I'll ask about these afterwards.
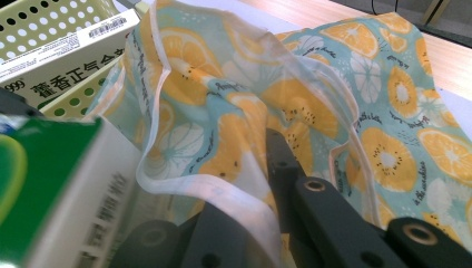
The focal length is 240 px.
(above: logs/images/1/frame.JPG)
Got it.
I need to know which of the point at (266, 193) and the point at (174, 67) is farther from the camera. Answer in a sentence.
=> Of the pair the point at (266, 193) and the point at (174, 67), the one farther out is the point at (174, 67).
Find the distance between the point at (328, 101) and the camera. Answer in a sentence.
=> The point at (328, 101) appears at a camera distance of 6.0 inches.
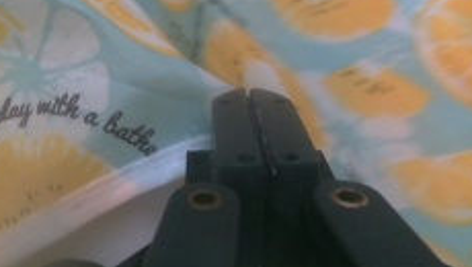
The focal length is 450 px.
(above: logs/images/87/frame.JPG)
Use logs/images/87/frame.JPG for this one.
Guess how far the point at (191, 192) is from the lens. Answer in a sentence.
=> The point at (191, 192) lies at roughly 2.9 inches from the camera.
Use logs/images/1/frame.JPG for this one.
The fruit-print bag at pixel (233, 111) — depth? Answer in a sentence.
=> The scene depth at the fruit-print bag at pixel (233, 111) is 3.4 inches.
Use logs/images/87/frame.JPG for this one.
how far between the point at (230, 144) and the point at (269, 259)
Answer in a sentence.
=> The vector from the point at (230, 144) to the point at (269, 259) has a length of 0.9 inches.
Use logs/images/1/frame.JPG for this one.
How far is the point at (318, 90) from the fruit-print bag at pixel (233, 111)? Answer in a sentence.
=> Measured in 3D, the distance from the point at (318, 90) to the fruit-print bag at pixel (233, 111) is 3.3 inches.
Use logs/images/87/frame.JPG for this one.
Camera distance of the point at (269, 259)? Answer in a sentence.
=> From the lens, the point at (269, 259) is about 3.2 inches away.
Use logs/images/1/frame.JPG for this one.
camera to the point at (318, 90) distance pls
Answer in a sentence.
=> The scene depth at the point at (318, 90) is 5.8 inches.
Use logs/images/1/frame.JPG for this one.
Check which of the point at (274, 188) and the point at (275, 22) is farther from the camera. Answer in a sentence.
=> Between the point at (275, 22) and the point at (274, 188), the one that lies farther from the camera is the point at (275, 22).
